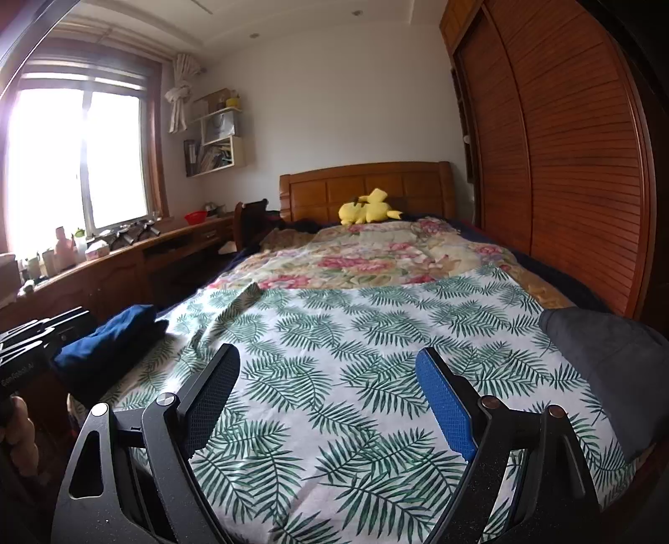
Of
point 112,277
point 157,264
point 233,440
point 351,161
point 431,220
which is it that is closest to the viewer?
point 233,440

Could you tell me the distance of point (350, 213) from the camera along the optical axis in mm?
1867

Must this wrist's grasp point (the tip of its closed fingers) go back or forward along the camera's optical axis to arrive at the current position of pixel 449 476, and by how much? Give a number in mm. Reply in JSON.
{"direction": "forward", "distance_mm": 87}

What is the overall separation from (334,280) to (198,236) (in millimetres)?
1313

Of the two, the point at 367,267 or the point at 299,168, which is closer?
the point at 367,267

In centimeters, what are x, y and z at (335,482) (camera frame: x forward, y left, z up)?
(24.7, -1.1, -25.5)

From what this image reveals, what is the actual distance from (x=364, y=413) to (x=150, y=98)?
2614mm

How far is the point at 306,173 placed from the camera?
2.083m

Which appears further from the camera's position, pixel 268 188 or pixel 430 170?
pixel 268 188

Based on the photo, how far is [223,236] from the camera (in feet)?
6.682

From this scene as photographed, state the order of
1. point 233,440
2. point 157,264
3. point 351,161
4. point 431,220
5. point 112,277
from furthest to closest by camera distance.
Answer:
point 351,161, point 431,220, point 157,264, point 112,277, point 233,440

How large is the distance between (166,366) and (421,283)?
31.70 inches

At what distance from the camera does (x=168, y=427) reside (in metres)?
0.058

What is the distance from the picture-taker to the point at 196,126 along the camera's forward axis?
1.947m

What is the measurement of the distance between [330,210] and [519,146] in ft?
4.975

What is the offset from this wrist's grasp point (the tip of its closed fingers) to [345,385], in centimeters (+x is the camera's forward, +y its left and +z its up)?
(31.2, -3.2, -15.9)

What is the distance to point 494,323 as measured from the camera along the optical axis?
0.519 m

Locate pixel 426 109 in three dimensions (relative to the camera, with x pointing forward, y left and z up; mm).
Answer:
(1750, -856, 1446)

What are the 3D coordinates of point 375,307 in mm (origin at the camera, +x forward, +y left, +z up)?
(734, -140, -87)

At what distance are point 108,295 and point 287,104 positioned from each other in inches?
81.57

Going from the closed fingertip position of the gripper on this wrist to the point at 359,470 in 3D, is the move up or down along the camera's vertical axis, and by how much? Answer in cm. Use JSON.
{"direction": "down", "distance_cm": 20.9}

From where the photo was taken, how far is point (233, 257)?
1801 mm

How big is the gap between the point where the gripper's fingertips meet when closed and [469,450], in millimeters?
85

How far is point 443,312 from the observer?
2.077 ft

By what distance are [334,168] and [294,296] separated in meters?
1.521

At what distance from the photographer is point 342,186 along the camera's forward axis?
2.030 meters

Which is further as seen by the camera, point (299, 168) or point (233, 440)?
point (299, 168)
